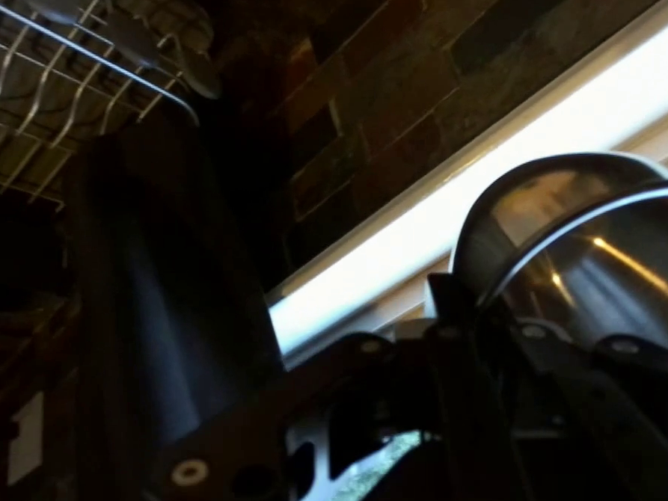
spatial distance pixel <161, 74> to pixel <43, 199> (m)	0.274
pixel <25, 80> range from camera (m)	0.524
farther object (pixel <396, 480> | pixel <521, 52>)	pixel <521, 52>
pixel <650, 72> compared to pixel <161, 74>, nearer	pixel <650, 72>
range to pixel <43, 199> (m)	0.648
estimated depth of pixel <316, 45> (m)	0.582
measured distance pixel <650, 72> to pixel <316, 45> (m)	0.346
